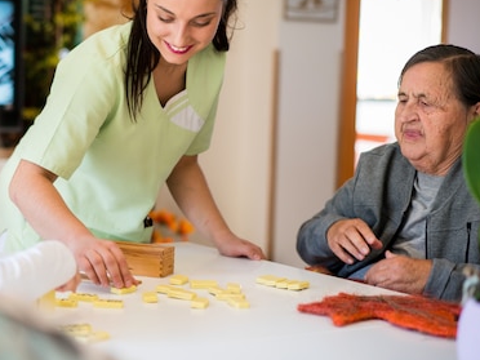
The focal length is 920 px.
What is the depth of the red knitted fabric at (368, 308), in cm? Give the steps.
Edges: (299, 304), (458, 321)
Actual size ~ 28.4 cm
Size in pixels = sqrt((458 - 299)**2 + (321 - 304)**2) = 160 px
Depth = focal length * actual size / size in pixels = 920 * 28.4 / 160 = 163.3 cm
